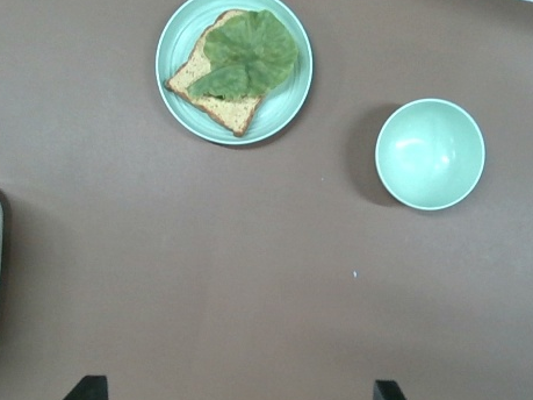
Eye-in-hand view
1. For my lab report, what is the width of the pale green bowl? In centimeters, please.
roughly 13.3 cm
